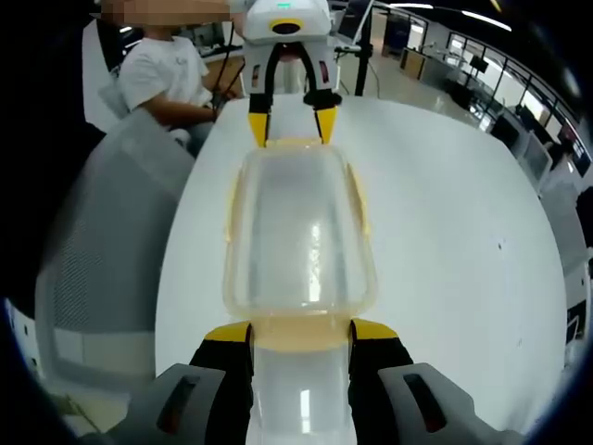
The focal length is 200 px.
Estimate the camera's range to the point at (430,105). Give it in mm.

about 2098 millimetres

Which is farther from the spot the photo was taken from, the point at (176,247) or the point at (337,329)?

the point at (176,247)

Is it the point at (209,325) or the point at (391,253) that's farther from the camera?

the point at (391,253)

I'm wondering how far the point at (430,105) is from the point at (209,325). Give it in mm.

about 3518 millimetres

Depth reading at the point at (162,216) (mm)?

about 270 millimetres

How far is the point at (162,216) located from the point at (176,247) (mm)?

about 74 millimetres

